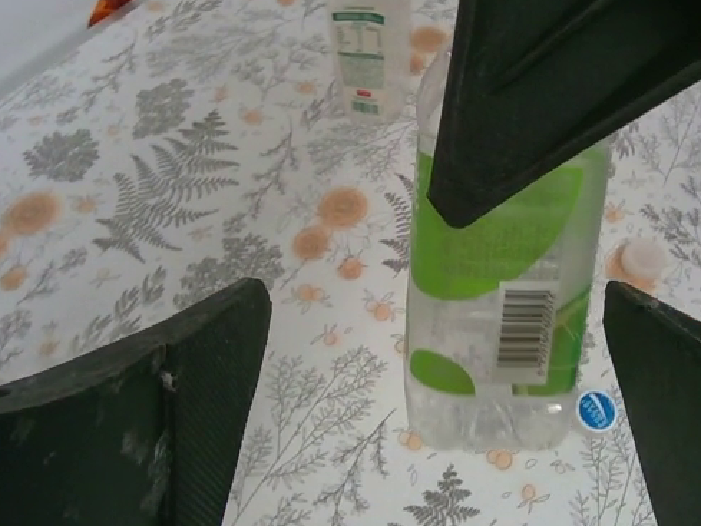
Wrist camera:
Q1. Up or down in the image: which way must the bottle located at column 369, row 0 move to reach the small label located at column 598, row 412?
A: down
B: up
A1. A

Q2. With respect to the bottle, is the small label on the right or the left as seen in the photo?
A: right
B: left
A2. A

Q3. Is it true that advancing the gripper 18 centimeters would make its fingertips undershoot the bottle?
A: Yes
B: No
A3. A

